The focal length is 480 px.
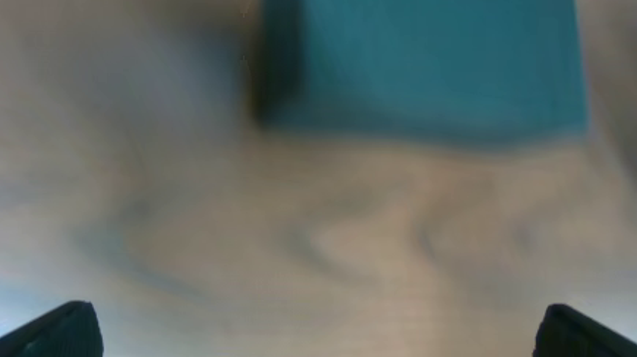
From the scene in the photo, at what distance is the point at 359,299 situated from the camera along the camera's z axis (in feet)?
1.027

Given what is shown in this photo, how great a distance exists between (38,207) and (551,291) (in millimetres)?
367

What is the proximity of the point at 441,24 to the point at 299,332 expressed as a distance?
201 millimetres

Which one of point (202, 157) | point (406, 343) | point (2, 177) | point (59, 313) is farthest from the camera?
point (406, 343)

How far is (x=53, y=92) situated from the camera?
25.3 cm

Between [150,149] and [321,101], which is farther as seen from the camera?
[150,149]

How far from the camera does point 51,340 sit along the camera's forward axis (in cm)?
8.0

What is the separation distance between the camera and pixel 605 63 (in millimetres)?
452

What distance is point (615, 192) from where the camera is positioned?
1.421ft

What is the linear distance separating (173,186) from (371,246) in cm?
13.4

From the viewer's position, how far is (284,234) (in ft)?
0.975

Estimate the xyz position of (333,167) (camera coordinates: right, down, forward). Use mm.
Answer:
(10, -8, 317)

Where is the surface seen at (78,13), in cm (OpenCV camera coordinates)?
(-13.6, -9.3, 26.3)

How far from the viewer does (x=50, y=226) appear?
9.65 inches

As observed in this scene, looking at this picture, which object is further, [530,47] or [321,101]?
[530,47]

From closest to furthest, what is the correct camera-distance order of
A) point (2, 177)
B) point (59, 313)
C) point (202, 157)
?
point (59, 313) → point (2, 177) → point (202, 157)

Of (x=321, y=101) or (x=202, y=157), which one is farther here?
(x=202, y=157)

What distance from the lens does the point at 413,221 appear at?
338 millimetres

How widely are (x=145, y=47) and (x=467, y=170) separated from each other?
0.244 m

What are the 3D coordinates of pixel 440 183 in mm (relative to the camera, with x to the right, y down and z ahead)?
(90, 4, 352)

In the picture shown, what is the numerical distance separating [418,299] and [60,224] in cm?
22.8

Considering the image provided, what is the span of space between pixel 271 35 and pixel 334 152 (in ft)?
0.292

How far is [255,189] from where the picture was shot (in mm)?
293
